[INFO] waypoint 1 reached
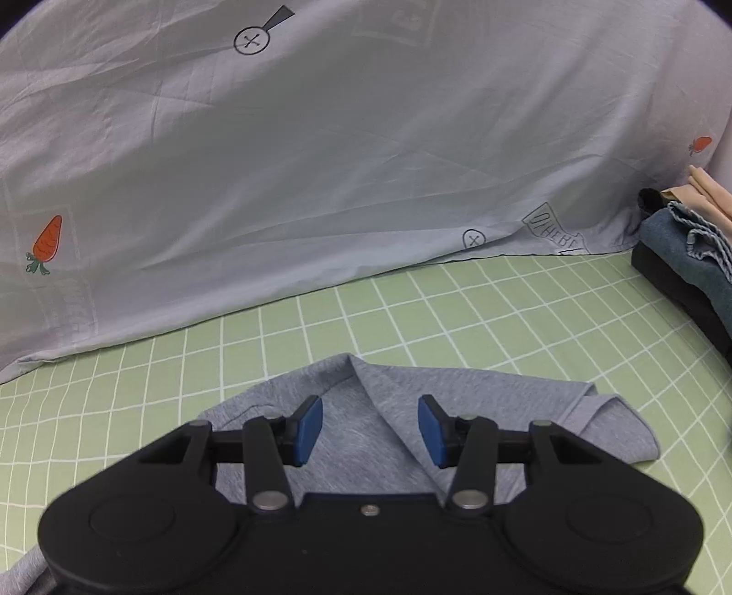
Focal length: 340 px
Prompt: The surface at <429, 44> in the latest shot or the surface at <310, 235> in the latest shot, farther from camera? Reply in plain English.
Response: It would be the surface at <310, 235> in the latest shot.

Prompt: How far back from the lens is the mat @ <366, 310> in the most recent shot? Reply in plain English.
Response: It's about 311 mm away.

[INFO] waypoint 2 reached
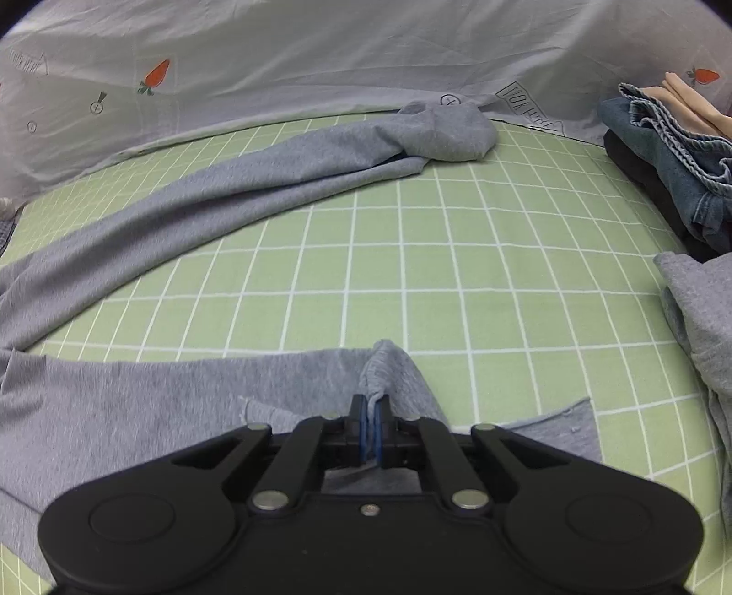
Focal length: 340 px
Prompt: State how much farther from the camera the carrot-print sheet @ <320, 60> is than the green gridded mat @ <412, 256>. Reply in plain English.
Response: My estimate is 132 mm.

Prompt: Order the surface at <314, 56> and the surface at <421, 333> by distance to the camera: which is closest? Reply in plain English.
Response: The surface at <421, 333> is closer to the camera.

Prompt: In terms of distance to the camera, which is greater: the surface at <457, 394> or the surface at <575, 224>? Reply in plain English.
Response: The surface at <575, 224> is farther.

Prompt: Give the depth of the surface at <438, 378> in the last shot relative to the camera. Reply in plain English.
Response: Around 190 mm.

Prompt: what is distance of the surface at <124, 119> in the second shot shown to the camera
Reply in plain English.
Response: Maybe 393 mm.

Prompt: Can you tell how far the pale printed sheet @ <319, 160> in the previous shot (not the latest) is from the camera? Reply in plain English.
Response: Estimated at 283 mm.

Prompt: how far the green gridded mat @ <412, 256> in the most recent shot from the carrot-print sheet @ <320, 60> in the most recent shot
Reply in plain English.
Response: Approximately 361 mm.

